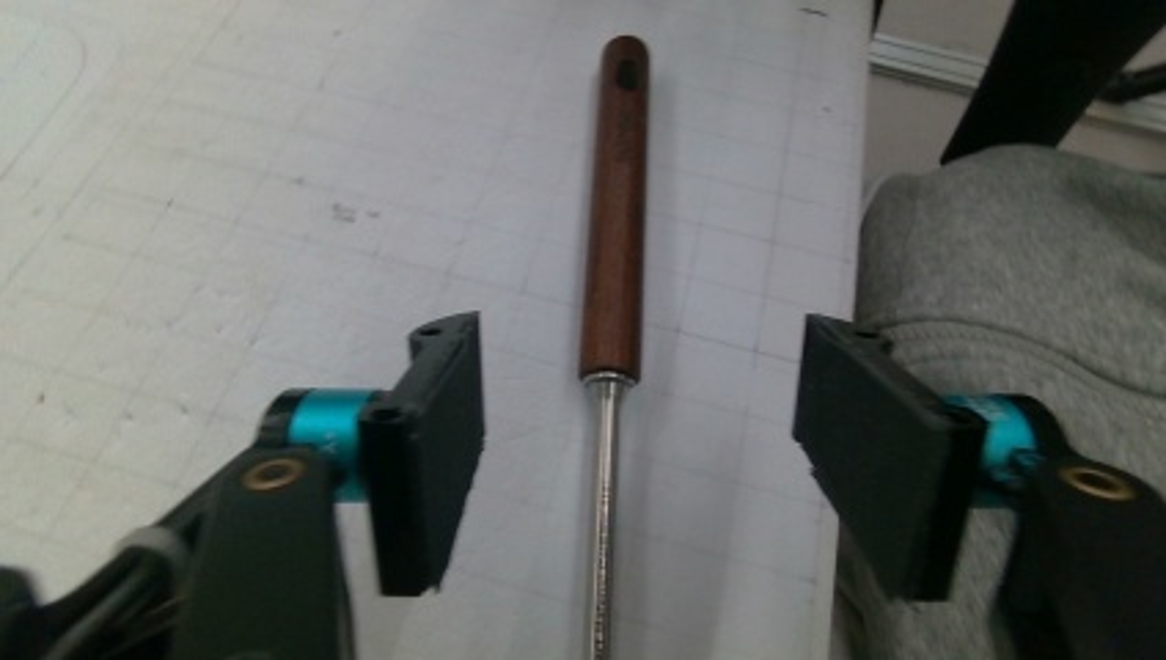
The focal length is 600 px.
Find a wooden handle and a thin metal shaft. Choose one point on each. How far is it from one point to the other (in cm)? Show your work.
Wooden handle: at (614, 298), depth ~ 16.9 cm
Thin metal shaft: at (609, 386), depth ~ 16.5 cm
Offset in the image plane ~ 2.4 cm
Depth offset = 16.9 - 16.5 = 0.4 cm
Total distance = sqrt(offset in the image plane**2 + depth offset**2) = sqrt(2.4**2 + 0.4**2) = 2.4 cm
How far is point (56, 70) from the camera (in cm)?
21.3
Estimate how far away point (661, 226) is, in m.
0.194
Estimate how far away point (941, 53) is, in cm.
106.5
